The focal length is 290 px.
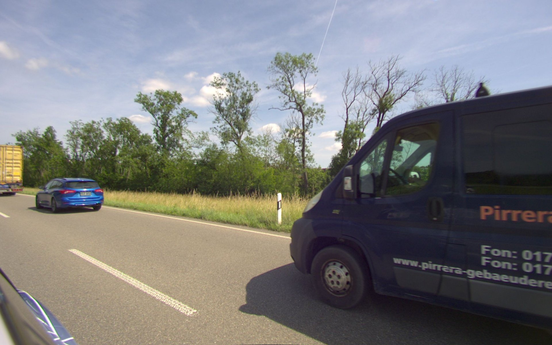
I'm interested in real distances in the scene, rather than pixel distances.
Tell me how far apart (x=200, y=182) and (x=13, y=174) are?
2709 centimetres

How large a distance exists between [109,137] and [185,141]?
82.7ft

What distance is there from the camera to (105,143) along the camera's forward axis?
63.0 m

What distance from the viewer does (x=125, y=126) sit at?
51868 mm

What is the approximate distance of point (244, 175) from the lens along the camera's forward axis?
4714cm

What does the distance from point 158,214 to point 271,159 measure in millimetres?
43499

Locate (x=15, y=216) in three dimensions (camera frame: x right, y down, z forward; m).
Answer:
(-10.05, 1.72, 11.23)

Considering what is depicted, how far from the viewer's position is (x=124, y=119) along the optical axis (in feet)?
172

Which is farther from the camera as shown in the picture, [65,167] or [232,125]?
[65,167]

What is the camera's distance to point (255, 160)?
142 feet

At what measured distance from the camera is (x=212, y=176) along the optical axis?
43.7 m

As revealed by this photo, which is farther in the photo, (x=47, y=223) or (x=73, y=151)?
(x=73, y=151)

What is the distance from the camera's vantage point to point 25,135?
72.4 metres

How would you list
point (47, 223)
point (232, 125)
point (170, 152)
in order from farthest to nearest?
point (170, 152) > point (232, 125) > point (47, 223)

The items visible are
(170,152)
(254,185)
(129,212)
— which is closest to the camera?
(129,212)

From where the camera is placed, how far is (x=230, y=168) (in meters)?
39.5

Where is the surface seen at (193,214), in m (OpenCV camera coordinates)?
(-3.02, 1.60, 11.12)

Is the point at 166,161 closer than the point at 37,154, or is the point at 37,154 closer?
the point at 166,161

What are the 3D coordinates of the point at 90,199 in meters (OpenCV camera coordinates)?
(-6.94, 1.03, 11.01)

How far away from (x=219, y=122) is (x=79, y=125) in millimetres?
48085

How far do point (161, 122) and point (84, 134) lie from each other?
19.6 metres

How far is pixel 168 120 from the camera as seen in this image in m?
56.9

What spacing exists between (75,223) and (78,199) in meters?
1.86
